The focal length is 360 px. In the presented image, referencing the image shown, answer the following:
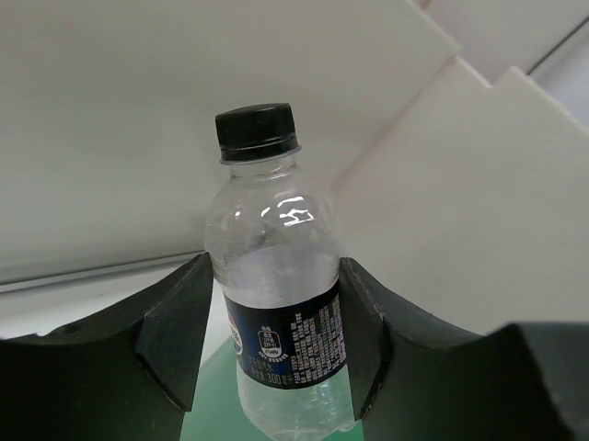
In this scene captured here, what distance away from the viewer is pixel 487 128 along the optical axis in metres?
0.559

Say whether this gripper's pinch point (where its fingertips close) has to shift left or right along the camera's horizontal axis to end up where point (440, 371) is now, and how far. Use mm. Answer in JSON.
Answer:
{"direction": "right", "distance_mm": 25}

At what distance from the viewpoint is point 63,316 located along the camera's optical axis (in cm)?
48.2

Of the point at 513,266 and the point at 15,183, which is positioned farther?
the point at 513,266

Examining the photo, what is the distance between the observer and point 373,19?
434 millimetres

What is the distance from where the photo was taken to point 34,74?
284 millimetres

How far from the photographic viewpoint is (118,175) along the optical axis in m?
0.422

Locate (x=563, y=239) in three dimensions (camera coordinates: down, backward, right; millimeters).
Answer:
(22, -506, 391)

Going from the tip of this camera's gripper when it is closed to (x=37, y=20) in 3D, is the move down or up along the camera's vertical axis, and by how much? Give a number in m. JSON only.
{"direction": "up", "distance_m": 0.162}

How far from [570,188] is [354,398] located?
1.797 feet

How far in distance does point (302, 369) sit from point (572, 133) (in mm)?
547

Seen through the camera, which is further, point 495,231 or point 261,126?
point 495,231

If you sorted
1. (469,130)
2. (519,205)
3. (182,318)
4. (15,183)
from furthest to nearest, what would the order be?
(469,130)
(519,205)
(15,183)
(182,318)

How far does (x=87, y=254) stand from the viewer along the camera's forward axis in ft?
1.694

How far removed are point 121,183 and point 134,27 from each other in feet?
0.646

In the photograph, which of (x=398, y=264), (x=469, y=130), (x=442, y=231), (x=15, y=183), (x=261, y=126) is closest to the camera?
(x=261, y=126)

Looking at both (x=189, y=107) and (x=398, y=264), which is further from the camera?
(x=398, y=264)

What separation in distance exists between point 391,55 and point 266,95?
0.661 ft

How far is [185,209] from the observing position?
0.560m

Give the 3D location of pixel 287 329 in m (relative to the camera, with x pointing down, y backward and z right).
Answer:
(0.039, -0.134, 0.000)

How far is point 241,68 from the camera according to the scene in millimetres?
390

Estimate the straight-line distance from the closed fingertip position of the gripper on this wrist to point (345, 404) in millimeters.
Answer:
68

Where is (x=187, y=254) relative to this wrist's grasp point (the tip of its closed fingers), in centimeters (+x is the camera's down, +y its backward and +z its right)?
(4.1, -52.9, -18.3)

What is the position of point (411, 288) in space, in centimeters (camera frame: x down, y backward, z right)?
(12.0, -66.6, 23.0)

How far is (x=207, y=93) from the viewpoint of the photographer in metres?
0.394

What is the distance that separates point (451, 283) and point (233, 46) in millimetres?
509

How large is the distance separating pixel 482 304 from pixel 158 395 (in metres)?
0.619
